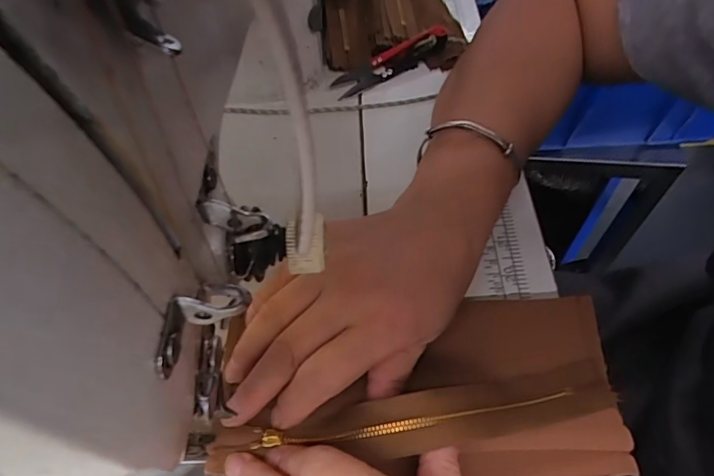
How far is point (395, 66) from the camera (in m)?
0.386
